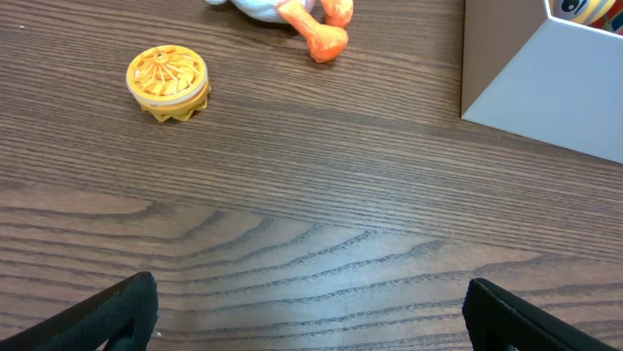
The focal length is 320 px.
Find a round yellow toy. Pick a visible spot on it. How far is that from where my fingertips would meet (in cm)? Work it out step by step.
Where the fingertips would meet: at (309, 288), depth: about 9.5 cm
Round yellow toy: at (167, 81), depth: about 20.2 cm
Ahead = object depth - fingertip depth = 20.2 - 9.5 = 10.7 cm
Right of the fingertips: about -9.2 cm
Down from the fingertips: about -9.5 cm
Straight-line distance = sqrt(ahead^2 + right^2 + down^2) = sqrt(10.7^2 + (-9.2)^2 + (-9.5)^2) = 17.0 cm
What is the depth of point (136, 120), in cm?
21.7
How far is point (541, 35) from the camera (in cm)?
17.8
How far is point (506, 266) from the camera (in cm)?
20.1
